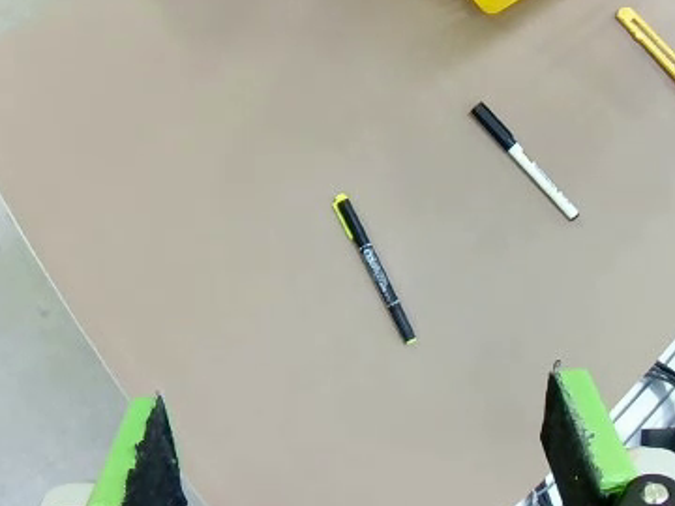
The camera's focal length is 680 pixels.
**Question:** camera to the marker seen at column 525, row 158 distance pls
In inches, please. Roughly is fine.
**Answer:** Approximately 23 in.

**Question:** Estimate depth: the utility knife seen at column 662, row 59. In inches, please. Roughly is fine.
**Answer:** Approximately 26 in.

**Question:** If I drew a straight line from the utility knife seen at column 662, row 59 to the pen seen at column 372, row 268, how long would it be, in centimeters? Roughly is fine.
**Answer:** Approximately 40 cm.

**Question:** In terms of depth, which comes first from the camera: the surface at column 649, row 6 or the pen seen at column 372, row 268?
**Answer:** The pen seen at column 372, row 268.

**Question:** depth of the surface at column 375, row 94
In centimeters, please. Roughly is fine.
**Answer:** Approximately 59 cm.

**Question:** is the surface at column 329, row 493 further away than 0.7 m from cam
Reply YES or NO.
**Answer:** NO.

